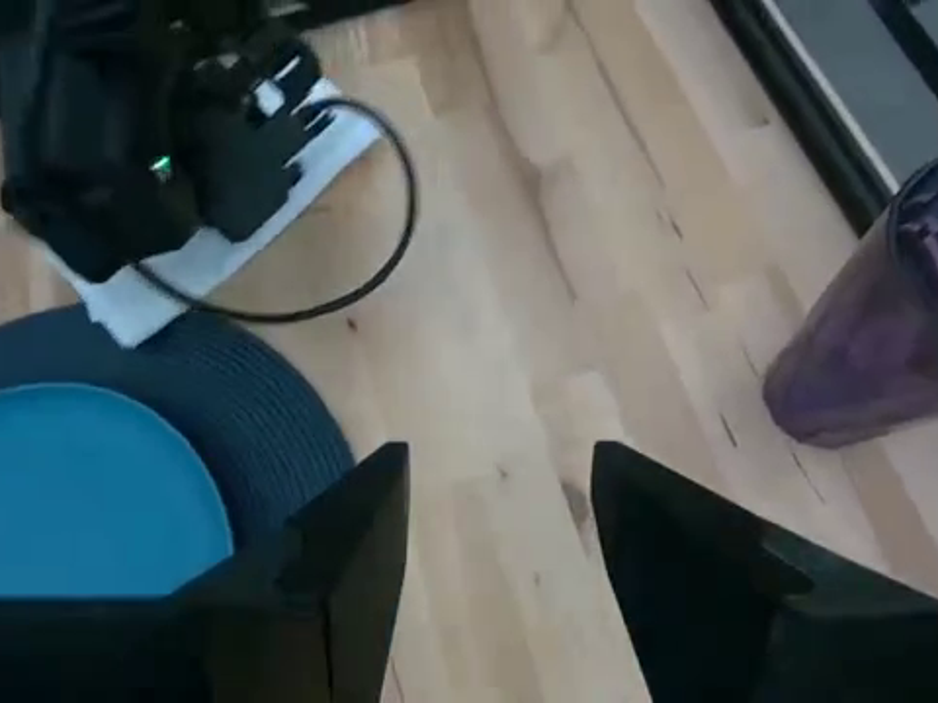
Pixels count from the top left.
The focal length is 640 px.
Is the cup right of the gripper or left of it?
(A) right
(B) left
A
How much more forward travel do the fingers need to be level with the cup?
(A) 70 millimetres
(B) 126 millimetres
B
